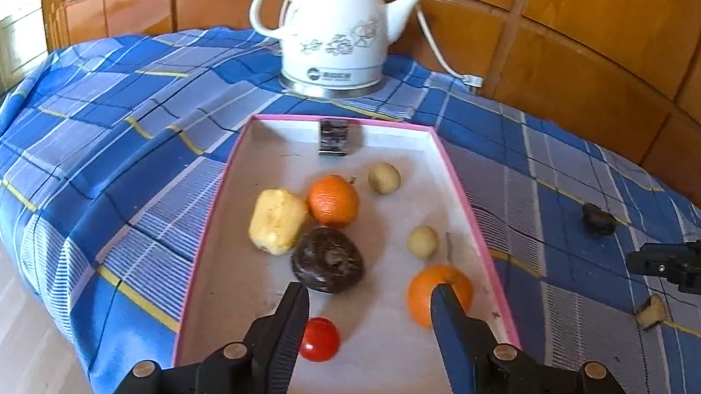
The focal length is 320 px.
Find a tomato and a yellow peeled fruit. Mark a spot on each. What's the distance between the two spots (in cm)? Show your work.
Tomato: pixel (320, 339), depth ≈ 15.4 cm
Yellow peeled fruit: pixel (277, 220), depth ≈ 20.6 cm
Difference in the image plane ≈ 7.0 cm
Depth difference = 20.6 - 15.4 = 5.2 cm
Straight-line distance = √(difference in the image plane² + depth difference²) = √(7.0² + 5.2²) = 8.7 cm
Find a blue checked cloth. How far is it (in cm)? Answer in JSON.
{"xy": [102, 160], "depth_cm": 24.6}
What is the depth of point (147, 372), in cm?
6.0
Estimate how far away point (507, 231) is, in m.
0.272
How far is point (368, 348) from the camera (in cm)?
17.7
